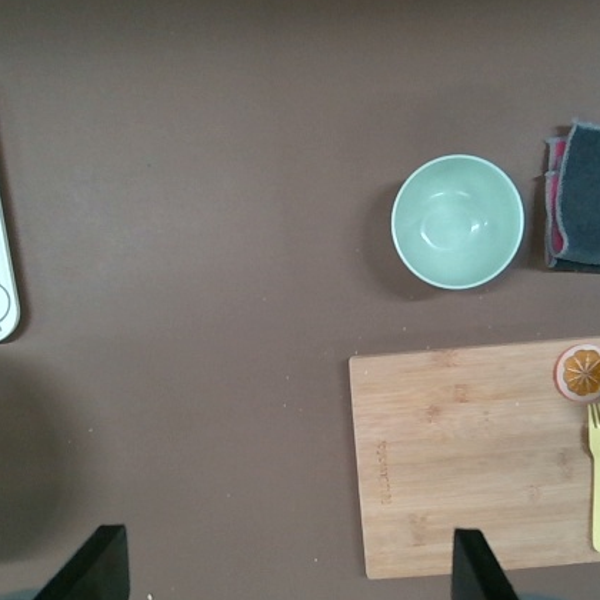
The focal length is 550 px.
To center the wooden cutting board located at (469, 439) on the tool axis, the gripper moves 15 centimeters right and 9 centimeters down.
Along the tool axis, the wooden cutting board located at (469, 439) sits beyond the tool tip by 39 centimeters.
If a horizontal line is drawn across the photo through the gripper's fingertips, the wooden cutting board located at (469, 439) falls above it.
